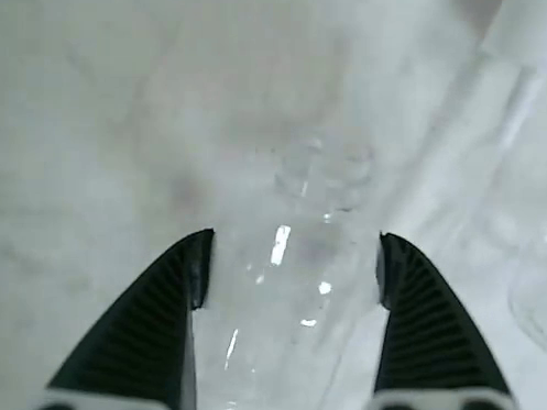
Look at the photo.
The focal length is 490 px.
> What depth would a depth sensor at the camera report for the uncapped bottle at 318,180? Answer in millimeters. Digits only.
132
> What depth would a depth sensor at the camera report for the point at 376,143? Answer in millimeters. Digits only.
125
> What depth would a depth sensor at the camera report for the point at 253,95? Answer in millimeters. Digits only.
122
> What depth would a depth sensor at the camera report for the point at 146,331? Answer in millimeters. Digits only.
96
> What depth would a depth sensor at the camera report for the point at 485,284? Answer in millimeters. Digits only.
140
